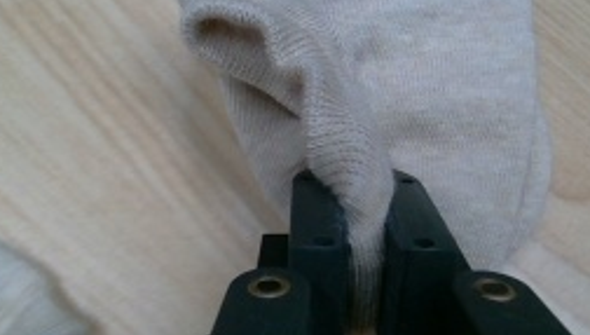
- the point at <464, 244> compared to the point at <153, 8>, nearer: the point at <464, 244>
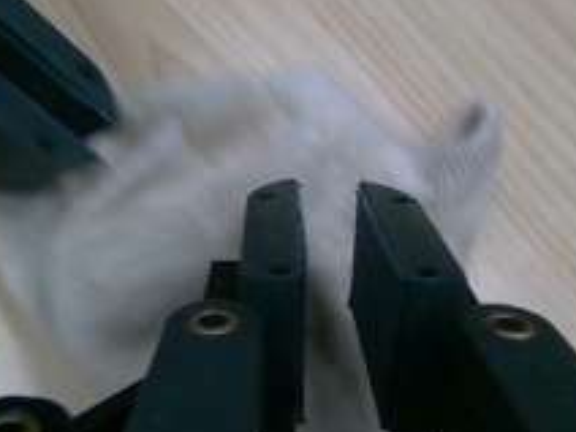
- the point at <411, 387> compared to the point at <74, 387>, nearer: the point at <411, 387>
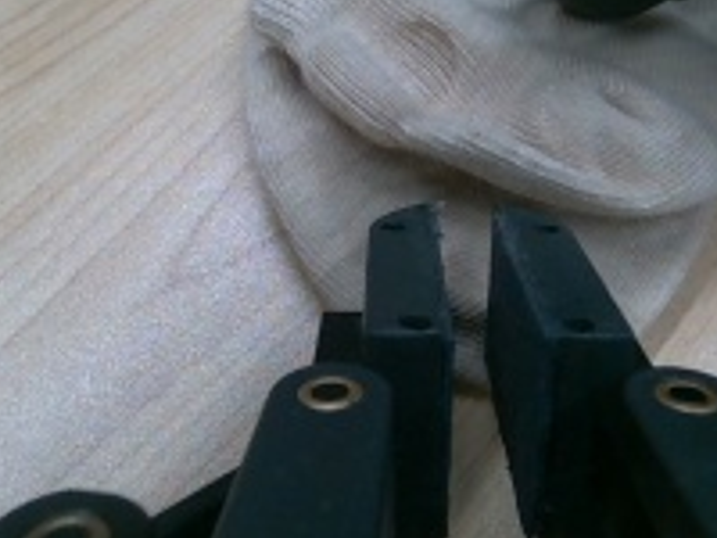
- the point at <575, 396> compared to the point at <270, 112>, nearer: the point at <575, 396>
